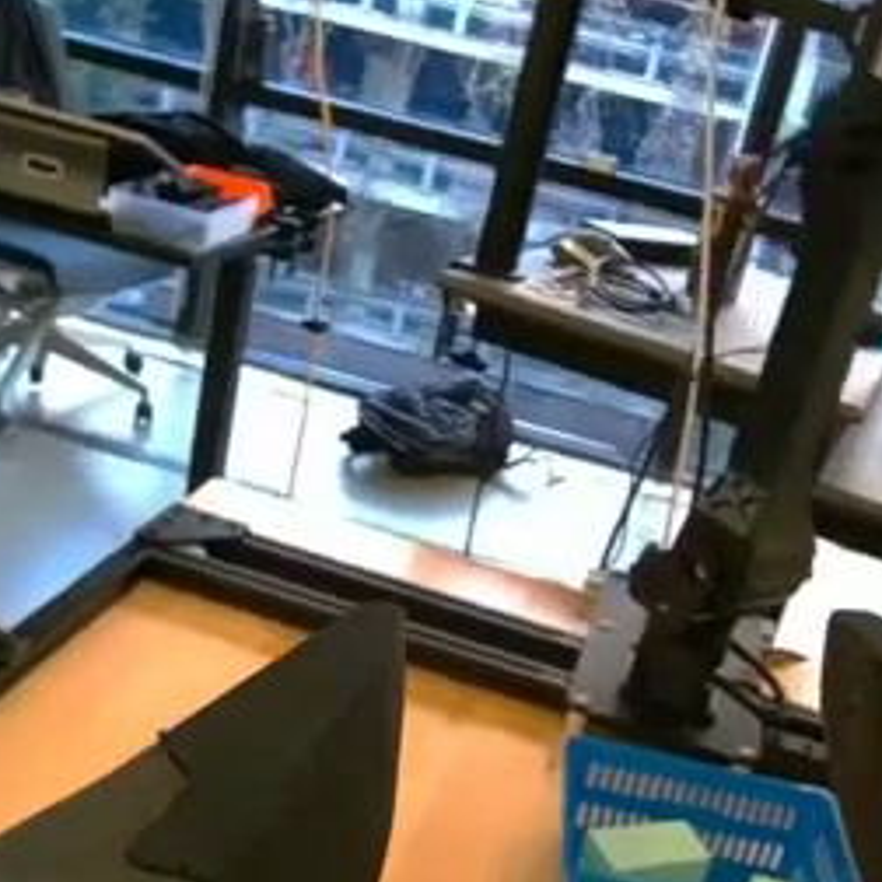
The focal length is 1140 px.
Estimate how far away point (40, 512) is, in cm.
256.2
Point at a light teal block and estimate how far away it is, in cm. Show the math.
Pixel: (656, 855)
Edge pixels: (585, 835), (708, 863)
Size in pixels = sqrt((708 - 585)^2 + (863 - 835)^2) = 126 px
Physical size ≈ 6.5 cm
Depth = focal length * physical size / size in pixels = 1140 * 6.5 / 126 = 58.8 cm
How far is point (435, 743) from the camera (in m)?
0.677
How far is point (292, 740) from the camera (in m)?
0.075
